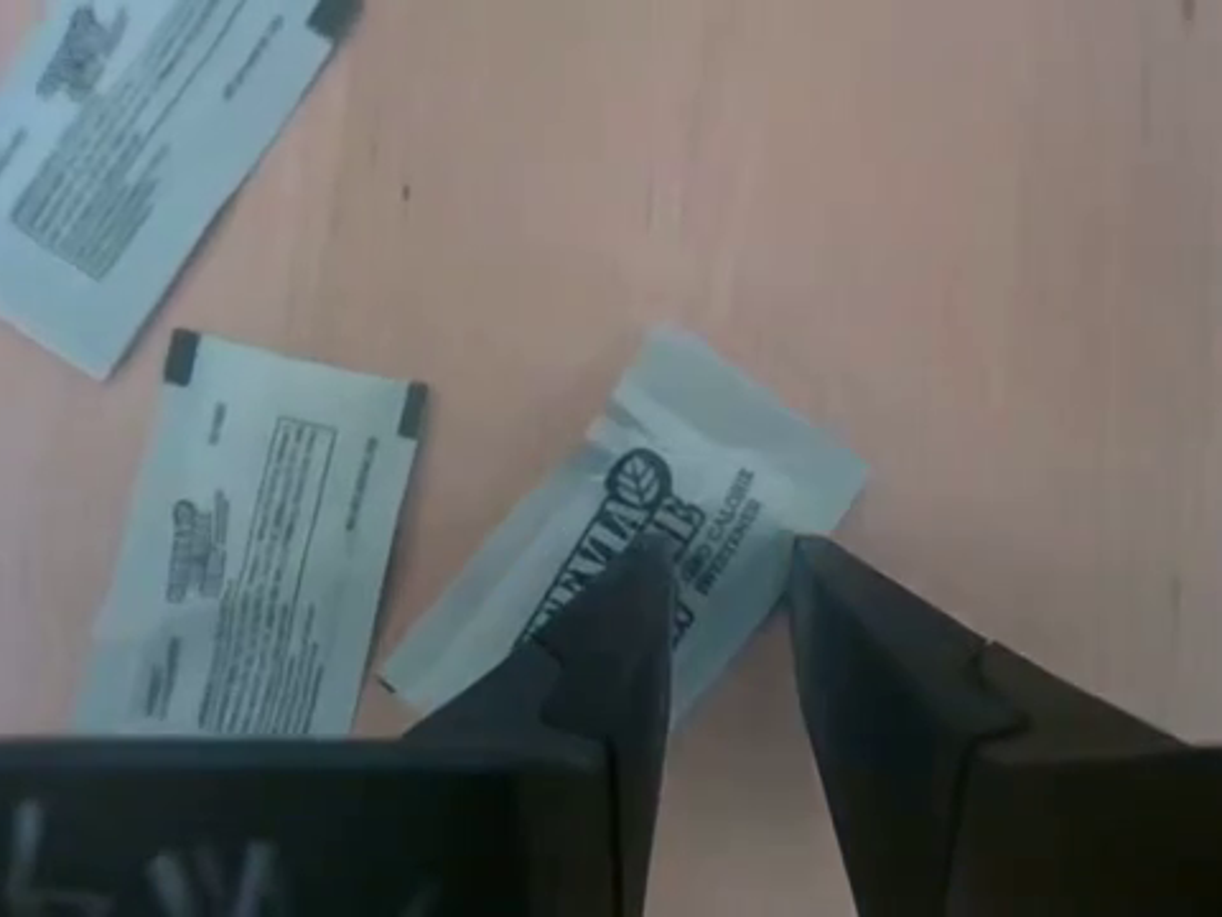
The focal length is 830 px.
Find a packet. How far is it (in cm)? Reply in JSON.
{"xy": [235, 622], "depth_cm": 10.6}
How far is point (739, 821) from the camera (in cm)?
10.7
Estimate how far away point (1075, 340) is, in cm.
10.9
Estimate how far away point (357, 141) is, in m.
0.108
